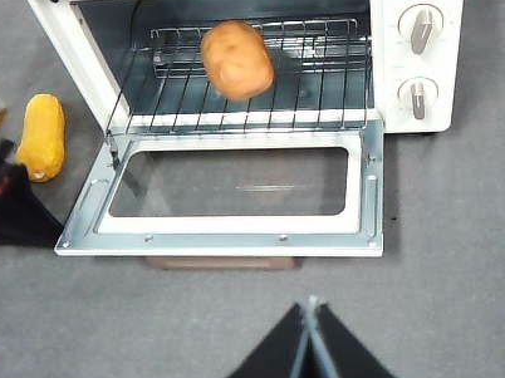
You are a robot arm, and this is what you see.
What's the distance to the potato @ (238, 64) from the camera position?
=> I'd say 51.7cm.
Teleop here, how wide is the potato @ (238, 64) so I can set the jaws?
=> Probably around 5.8cm.
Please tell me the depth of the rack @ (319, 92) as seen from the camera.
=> The rack @ (319, 92) sits about 61.4cm away.
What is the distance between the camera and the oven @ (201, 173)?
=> About 60.0cm.
